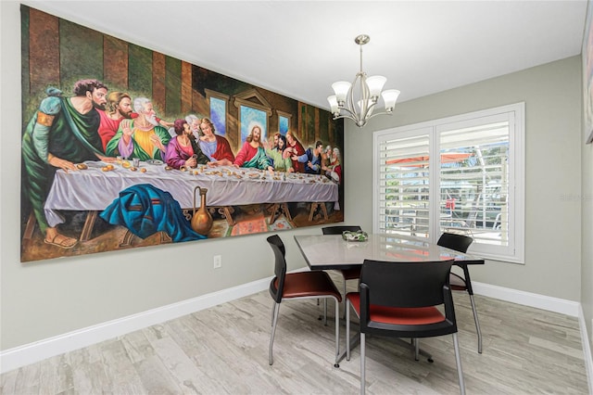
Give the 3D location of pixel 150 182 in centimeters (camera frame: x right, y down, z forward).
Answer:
(-132, -14, 237)

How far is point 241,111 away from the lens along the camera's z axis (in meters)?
3.04

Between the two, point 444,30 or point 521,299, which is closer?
point 444,30

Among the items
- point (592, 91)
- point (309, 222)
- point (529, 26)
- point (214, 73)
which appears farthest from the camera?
point (309, 222)

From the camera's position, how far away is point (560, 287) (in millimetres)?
2639

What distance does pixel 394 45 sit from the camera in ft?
7.82

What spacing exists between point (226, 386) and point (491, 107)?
378 centimetres

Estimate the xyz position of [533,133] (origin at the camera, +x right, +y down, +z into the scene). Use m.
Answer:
(2.53, -0.69, 2.81)

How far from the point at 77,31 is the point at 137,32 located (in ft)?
1.37

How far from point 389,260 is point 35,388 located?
7.78 ft

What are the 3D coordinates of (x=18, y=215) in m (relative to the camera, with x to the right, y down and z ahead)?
(-1.93, 0.13, 1.82)

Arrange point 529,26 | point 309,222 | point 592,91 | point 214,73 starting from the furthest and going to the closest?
point 309,222, point 214,73, point 529,26, point 592,91

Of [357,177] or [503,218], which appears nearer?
[503,218]

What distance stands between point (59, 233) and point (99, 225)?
243 millimetres

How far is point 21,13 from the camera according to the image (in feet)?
5.98

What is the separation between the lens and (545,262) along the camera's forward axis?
2.73 metres

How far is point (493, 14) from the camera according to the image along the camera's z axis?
1.99m

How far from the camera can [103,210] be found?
7.00ft

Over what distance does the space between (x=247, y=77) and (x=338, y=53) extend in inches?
43.7

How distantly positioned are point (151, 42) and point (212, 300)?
2.57m

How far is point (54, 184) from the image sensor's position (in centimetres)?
193

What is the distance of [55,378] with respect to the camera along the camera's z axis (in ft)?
5.60

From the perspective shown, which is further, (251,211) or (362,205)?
(362,205)
